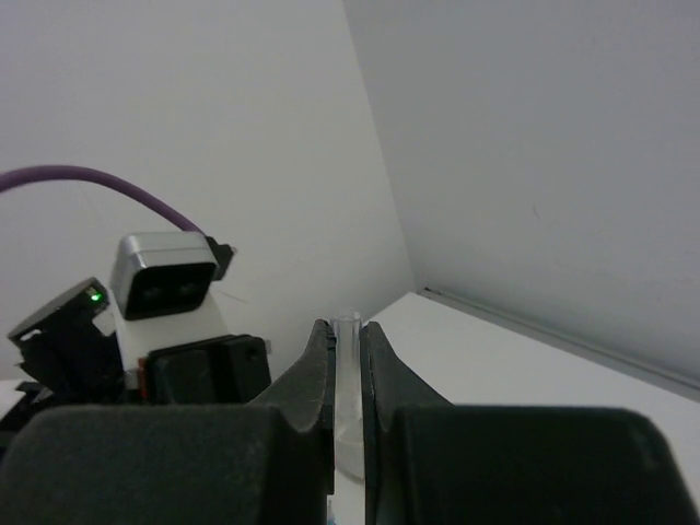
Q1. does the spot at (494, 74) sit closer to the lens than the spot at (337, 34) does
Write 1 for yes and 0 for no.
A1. 1

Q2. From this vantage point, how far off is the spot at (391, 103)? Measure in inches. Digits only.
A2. 33.9

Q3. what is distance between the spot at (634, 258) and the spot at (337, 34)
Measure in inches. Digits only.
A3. 25.9

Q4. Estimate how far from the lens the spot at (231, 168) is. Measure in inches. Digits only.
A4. 30.6

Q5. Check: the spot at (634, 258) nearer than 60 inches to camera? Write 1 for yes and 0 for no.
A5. 1

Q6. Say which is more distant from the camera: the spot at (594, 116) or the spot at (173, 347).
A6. spot at (594, 116)

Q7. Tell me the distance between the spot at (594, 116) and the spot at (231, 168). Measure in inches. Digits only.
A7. 22.9

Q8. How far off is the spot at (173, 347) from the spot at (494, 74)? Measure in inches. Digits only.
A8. 24.9

